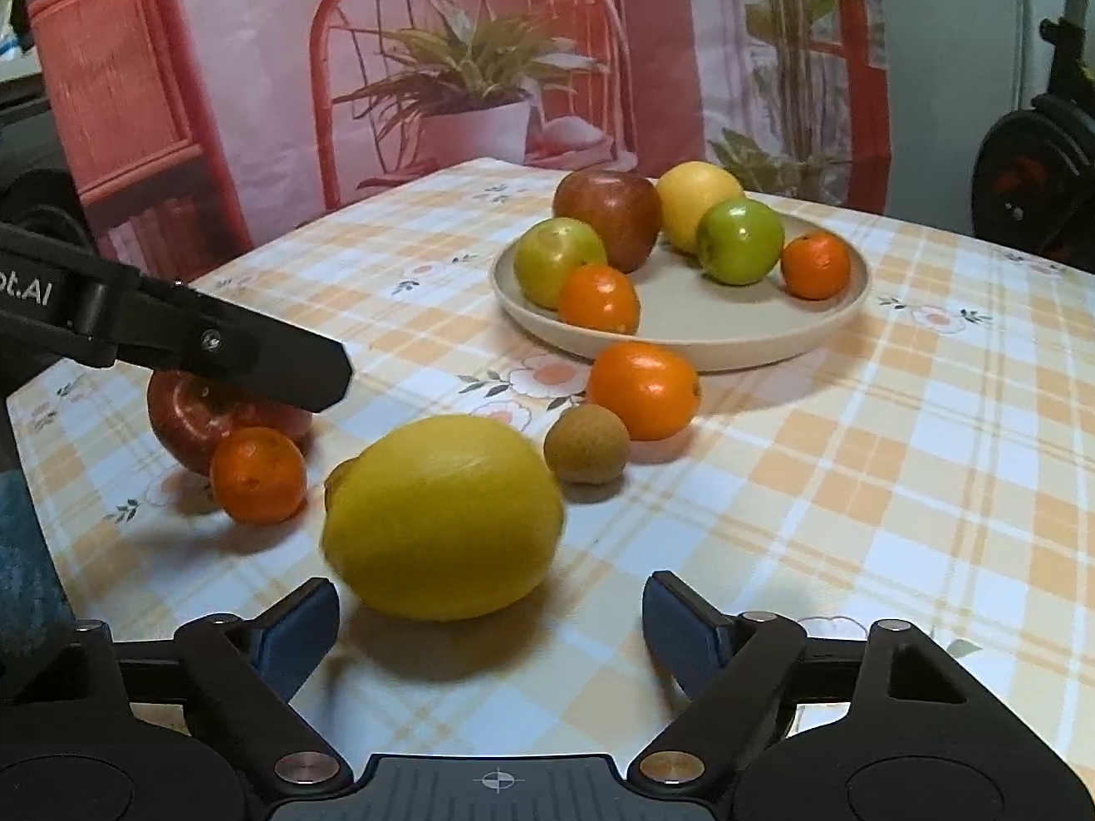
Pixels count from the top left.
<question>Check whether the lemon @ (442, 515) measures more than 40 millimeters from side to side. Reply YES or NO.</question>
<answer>YES.</answer>
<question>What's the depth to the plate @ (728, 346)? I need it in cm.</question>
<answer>I'd say 22.1 centimeters.</answer>
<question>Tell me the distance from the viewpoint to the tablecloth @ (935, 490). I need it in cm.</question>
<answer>I'd say 17.3 centimeters.</answer>
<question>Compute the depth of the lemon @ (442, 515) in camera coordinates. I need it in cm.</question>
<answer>Looks like 12.9 centimeters.</answer>
